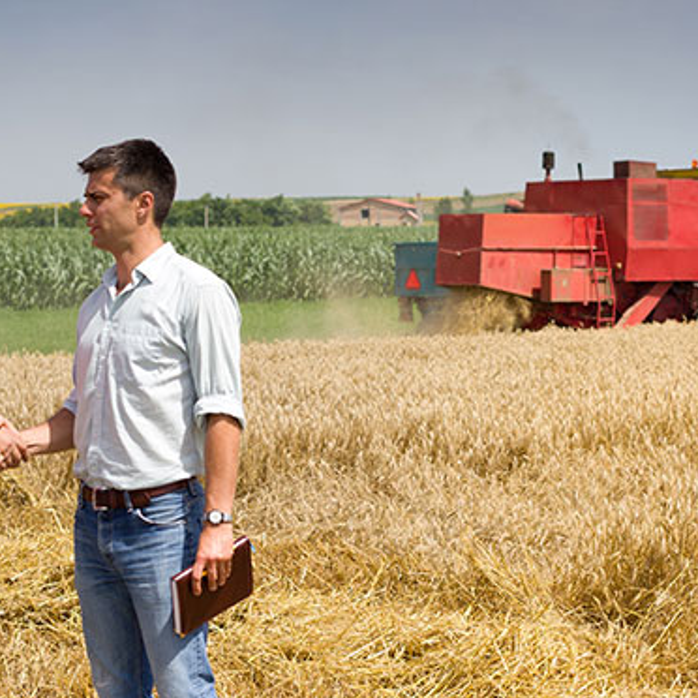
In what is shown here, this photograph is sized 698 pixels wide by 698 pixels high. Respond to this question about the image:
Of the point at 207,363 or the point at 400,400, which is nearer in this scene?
the point at 207,363

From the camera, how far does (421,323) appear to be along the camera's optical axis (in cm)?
1631

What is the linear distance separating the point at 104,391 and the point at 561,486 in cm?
407

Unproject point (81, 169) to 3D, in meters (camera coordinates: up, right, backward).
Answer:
(0.47, -0.70, -3.13)

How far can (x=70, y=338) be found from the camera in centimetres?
2305

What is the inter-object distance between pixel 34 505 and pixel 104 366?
420 centimetres

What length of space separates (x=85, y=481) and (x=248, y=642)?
2025 millimetres

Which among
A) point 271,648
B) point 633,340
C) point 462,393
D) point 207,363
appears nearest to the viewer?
point 207,363

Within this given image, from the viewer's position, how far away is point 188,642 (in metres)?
3.00

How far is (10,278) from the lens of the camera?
107ft

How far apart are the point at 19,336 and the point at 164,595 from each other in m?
21.8

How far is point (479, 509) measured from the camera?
6246 millimetres

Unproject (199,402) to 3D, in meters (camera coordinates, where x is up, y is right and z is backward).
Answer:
(-0.13, -0.37, -2.97)

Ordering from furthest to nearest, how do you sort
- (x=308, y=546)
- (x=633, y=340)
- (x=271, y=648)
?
1. (x=633, y=340)
2. (x=308, y=546)
3. (x=271, y=648)

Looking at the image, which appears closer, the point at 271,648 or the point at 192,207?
the point at 271,648

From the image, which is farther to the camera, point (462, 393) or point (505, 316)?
point (505, 316)

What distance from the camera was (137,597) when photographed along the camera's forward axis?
299 centimetres

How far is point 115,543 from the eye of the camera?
2.99 meters

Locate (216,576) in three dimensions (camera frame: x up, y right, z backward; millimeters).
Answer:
(-572, -331, -2971)

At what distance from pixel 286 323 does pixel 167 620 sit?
23617mm

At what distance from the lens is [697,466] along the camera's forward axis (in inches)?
281

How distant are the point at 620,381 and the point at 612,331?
16.5ft

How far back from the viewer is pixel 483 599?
5.38 meters
